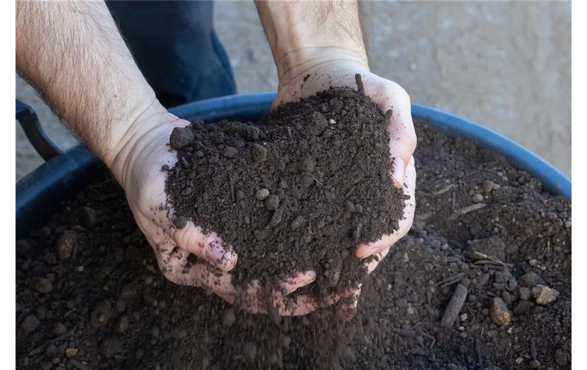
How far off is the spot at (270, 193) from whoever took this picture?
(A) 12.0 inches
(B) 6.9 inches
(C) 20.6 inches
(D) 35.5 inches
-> C
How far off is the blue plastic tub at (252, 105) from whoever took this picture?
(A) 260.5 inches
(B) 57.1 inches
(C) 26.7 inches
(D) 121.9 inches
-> C
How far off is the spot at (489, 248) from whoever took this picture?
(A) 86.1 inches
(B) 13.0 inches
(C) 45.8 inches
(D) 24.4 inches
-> D
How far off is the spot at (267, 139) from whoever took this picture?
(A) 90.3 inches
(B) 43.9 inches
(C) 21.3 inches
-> C
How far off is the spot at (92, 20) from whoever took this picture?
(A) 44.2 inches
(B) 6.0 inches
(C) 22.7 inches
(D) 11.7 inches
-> C
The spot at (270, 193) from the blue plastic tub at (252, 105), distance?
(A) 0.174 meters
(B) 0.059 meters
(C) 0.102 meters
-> A
